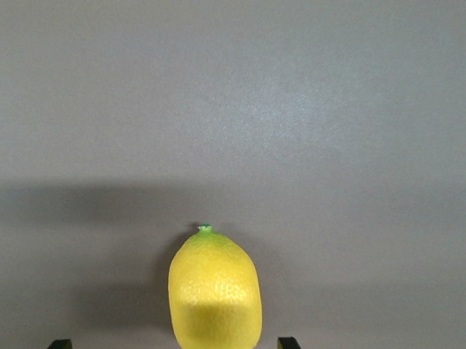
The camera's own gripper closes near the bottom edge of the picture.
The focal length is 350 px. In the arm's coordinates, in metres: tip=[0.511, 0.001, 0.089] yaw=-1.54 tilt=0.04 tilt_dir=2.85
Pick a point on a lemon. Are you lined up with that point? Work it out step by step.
Lemon: pixel (215, 296)
Going straight down, the gripper lands at: (180, 309)
Error right in the picture ≈ 0.019 m
Error up in the picture ≈ 0.009 m
Picture right, in the arm's axes = (cos(yaw), sin(yaw)) = (cos(-1.54), sin(-1.54)) = (0.031, -1.000)
Picture up, in the arm's axes = (-sin(yaw), cos(yaw)) = (1.000, 0.031)
Move = error right · picture right + error up · picture up = 0.019 · (0.031, -1.000) + 0.009 · (1.000, 0.031) = (0.010, -0.019) m
Goal = tip + move = (0.511, 0.001) + (0.010, -0.019) = (0.521, -0.018) m
Distance to move = √(0.010² + (-0.019)²) = 0.021 m
Lined up (within 0.02 m)? 0.021 ≥ 0.02, so no
